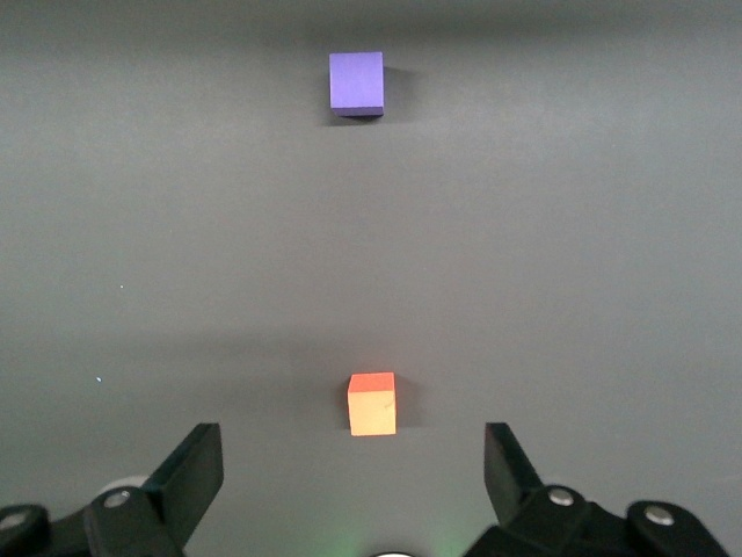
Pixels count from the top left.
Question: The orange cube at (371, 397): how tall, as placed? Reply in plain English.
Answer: It's 5.7 centimeters tall.

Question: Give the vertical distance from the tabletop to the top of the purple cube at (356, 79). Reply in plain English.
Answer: Its top is 5.7 centimeters up.

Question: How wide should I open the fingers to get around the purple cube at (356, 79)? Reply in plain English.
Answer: About 6.0 centimeters, judging by the image.

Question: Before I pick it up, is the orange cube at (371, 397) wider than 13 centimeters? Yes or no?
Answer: No

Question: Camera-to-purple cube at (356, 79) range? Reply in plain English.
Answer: Its depth is about 51.4 centimeters.

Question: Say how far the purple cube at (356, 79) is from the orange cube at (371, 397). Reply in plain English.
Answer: Just about 39.2 centimeters.

